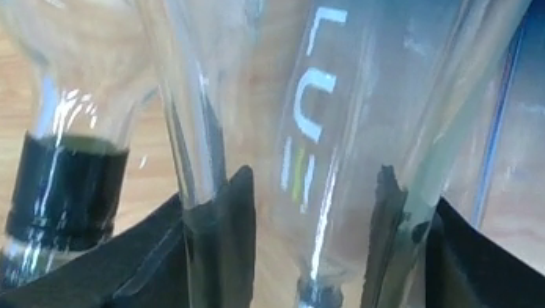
what is distance of the spot at pixel 434,264 to the camera
I need it in centimetres. Return JSON. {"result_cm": 10.4}
Which of these two is further from the camera: the spot at pixel 482,255, the spot at pixel 66,79? Return JSON. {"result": "spot at pixel 66,79"}
Distance of the spot at pixel 18,238 from the lens, in centimetres? Return JSON. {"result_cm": 19.7}
Please tell me the depth of the spot at pixel 190,222 as seen from the camera. I need it in centimetres. Return JSON. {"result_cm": 12.1}
In three-dimensional space, how far apart are the spot at pixel 482,255 and the spot at pixel 190,222, in centimetres? Return JSON. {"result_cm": 5.1}
How far off is the spot at pixel 82,117 from whoever took this picture, in centimetres? Return JSON. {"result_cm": 19.0}
Tell me the distance between the camera and the spot at pixel 537,46. I need it in centimetres. Return JSON. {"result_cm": 16.6}
